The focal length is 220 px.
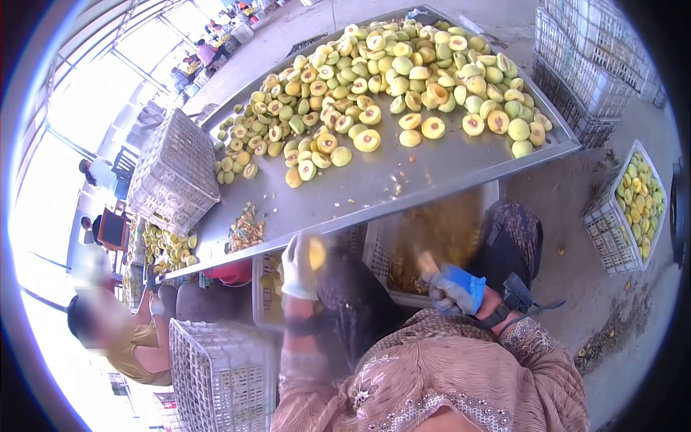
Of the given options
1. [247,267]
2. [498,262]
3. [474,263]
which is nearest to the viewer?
[498,262]

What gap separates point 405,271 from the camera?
0.77 metres

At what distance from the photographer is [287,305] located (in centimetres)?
36.4

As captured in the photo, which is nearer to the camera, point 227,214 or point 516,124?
point 516,124

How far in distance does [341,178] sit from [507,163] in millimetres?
424

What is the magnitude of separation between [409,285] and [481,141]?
0.53m

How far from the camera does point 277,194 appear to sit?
0.68m

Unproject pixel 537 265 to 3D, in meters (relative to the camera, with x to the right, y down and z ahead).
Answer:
(0.425, 0.120, 0.357)

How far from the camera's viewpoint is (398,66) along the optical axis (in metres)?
0.53

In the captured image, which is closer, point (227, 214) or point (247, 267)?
point (227, 214)

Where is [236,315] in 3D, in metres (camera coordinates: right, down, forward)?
(-0.524, 0.467, 0.839)

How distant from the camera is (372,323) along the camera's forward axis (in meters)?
0.44

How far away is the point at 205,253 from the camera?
0.75m

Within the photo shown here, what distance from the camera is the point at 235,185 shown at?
0.81 metres

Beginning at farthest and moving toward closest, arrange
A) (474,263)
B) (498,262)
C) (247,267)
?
1. (247,267)
2. (474,263)
3. (498,262)

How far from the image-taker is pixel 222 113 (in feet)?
3.82

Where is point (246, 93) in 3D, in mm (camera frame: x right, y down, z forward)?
(-654, -754, 1131)

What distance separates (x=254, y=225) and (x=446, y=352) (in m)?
0.63

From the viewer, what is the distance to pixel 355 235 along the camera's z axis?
3.048 feet

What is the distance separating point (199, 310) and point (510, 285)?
1066 millimetres

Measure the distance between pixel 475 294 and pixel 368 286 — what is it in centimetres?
24.4

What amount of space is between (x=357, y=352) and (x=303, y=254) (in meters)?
0.26
